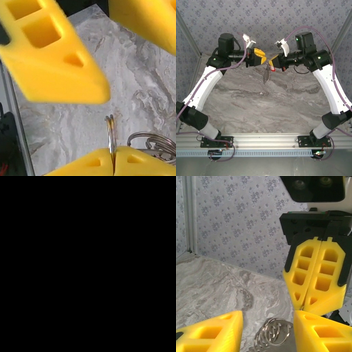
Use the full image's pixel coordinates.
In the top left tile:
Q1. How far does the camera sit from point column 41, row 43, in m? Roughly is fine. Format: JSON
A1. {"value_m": 0.10}

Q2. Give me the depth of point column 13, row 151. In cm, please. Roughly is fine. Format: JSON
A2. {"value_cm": 62}

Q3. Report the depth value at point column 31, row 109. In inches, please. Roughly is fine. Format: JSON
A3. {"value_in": 27}

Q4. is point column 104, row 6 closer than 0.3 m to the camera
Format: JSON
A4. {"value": true}

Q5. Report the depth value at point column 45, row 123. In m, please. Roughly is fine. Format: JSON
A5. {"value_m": 0.64}

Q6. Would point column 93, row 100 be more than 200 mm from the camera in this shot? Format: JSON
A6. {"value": false}

